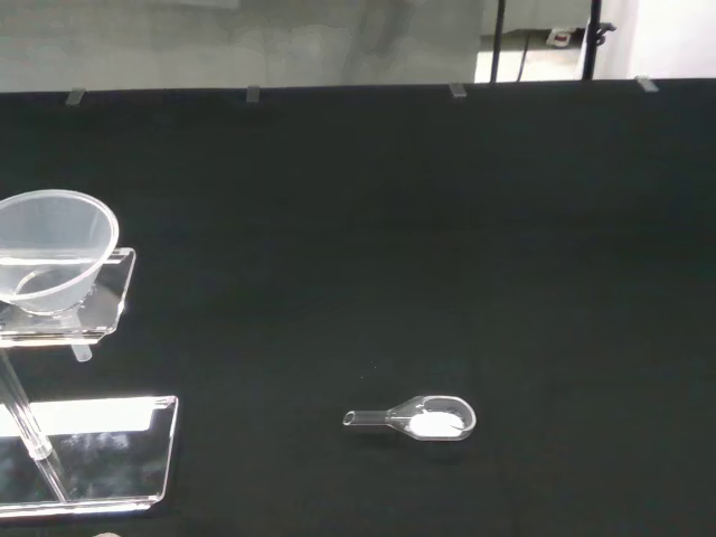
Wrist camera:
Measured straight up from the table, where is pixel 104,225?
It's 216 mm up.
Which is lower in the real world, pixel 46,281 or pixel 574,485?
Pixel 574,485 is lower.
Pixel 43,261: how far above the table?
It's 188 mm up.
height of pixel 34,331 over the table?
It's 172 mm up.
